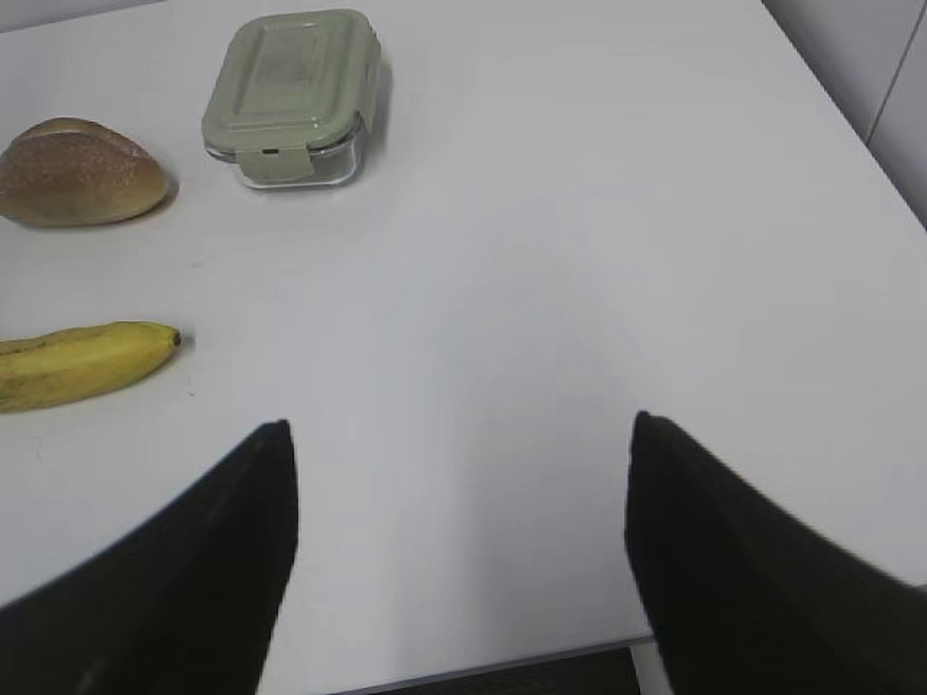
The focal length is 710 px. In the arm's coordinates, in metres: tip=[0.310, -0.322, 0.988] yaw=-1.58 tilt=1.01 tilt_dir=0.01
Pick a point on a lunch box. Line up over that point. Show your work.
Lunch box: at (293, 96)
Where the gripper would land: (469, 664)
Offset right in the picture ≈ -0.102 m
Offset up in the picture ≈ 0.322 m
Picture right, in the arm's axes = (cos(yaw), sin(yaw)) = (cos(-1.58), sin(-1.58)) = (-0.009, -1.000)
Picture up, in the arm's axes = (-sin(yaw), cos(yaw)) = (1.000, -0.009)
Move = offset right · picture right + offset up · picture up = -0.102 · (-0.009, -1.000) + 0.322 · (1.000, -0.009) = (0.323, 0.099) m
Target = tip + move = (0.310, -0.322) + (0.323, 0.099) = (0.633, -0.223) m
Length of the move = √(0.323² + 0.099²) = 0.338 m
Already lined up (within 0.02 m)? 0.338 ≥ 0.02, so no
